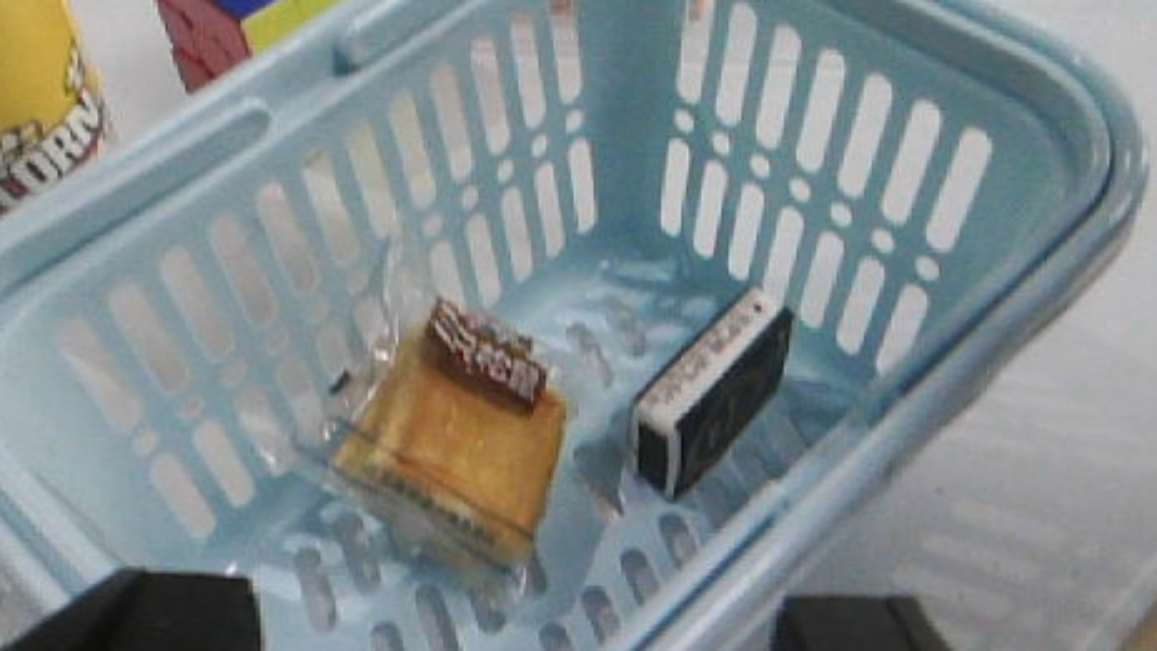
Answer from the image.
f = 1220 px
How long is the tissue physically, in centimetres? 8.6 centimetres
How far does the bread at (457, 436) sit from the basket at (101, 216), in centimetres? 14.6 centimetres
